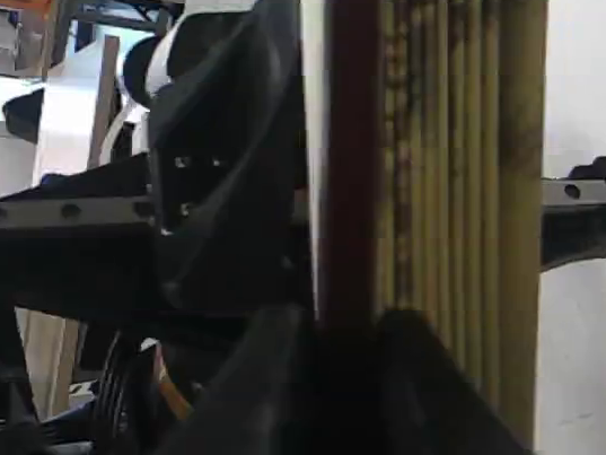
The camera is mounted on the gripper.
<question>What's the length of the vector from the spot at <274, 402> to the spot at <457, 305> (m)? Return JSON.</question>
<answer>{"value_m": 0.048}</answer>
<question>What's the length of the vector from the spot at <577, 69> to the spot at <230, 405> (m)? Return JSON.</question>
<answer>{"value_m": 0.257}</answer>
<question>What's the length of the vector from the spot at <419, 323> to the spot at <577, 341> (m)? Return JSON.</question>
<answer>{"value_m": 0.218}</answer>
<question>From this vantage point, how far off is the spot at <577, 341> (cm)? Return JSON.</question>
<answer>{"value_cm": 31.6}</answer>
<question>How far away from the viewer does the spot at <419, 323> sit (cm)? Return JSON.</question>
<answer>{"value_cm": 11.1}</answer>
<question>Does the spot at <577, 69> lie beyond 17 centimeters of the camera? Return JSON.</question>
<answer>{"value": true}</answer>
